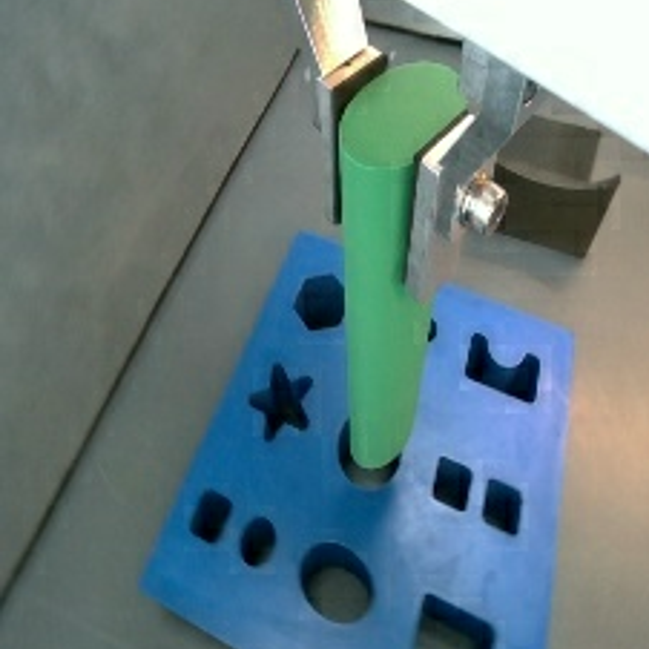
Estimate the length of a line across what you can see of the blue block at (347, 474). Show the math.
True size: about 22.7 cm
Edge pixels: (212, 422), (552, 554)
Size in pixels = sqrt((552 - 212)^2 + (554 - 422)^2) = 365 px
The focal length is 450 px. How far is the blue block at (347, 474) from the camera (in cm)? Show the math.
Distance = focal length * true size / size in pixels = 450 * 22.7 / 365 = 28.0 cm
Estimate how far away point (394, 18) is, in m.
0.602
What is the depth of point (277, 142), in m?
0.509
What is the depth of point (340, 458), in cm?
31.2
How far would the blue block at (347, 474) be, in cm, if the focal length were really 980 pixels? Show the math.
Distance = focal length * true size / size in pixels = 980 * 22.7 / 365 = 60.9 cm
